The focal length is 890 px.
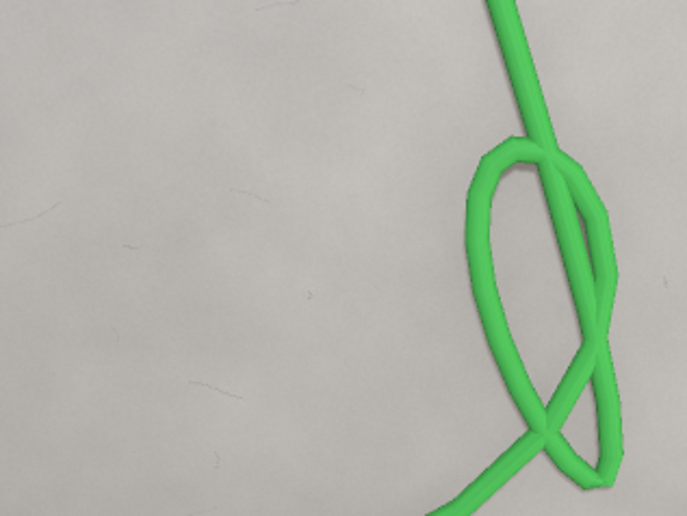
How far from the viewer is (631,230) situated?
19.6 cm

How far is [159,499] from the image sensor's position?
0.223 meters

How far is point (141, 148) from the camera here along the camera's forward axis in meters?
0.206

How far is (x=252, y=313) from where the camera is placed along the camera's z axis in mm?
210

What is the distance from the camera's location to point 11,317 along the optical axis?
8.58 inches

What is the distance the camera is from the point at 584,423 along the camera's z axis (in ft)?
0.674

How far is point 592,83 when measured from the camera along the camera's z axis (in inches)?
7.53

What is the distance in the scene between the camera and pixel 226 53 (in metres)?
0.200
